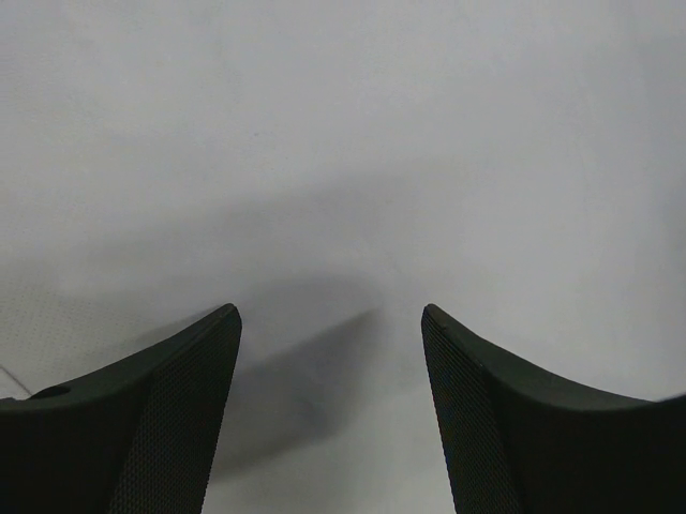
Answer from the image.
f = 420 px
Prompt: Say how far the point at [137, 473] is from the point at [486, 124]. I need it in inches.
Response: 7.0 in

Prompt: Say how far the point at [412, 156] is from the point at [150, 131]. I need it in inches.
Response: 3.9 in

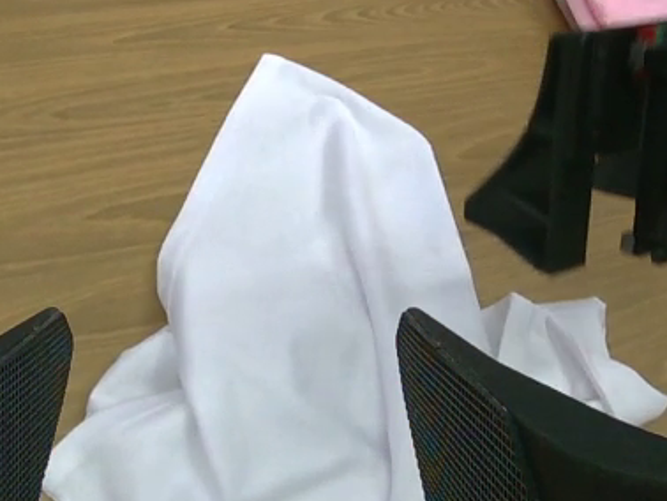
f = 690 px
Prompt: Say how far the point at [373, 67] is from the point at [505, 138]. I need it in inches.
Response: 5.0 in

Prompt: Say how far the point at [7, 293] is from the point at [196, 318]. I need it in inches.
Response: 4.8 in

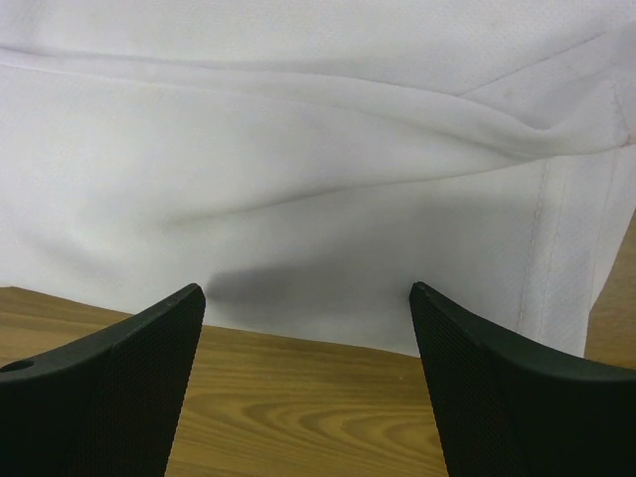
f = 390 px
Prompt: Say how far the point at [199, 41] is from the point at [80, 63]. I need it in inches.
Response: 2.1 in

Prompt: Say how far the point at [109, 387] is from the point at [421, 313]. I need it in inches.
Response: 3.8 in

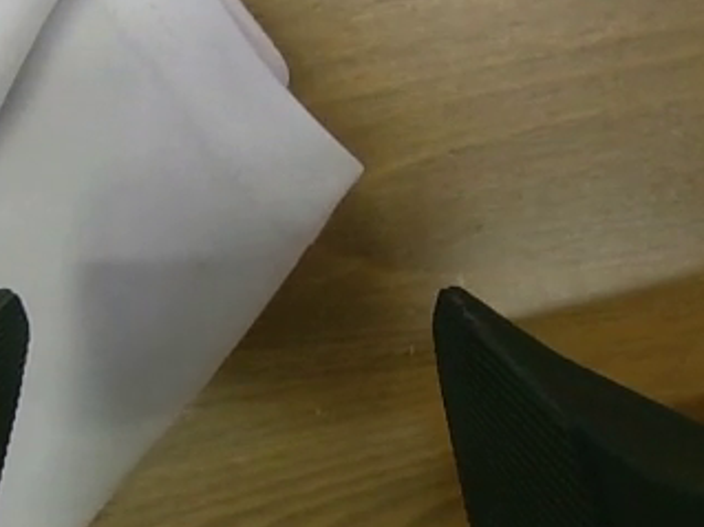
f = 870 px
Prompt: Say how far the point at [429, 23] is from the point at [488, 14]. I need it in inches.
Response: 0.5 in

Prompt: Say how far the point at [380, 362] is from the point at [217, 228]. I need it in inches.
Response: 1.7 in

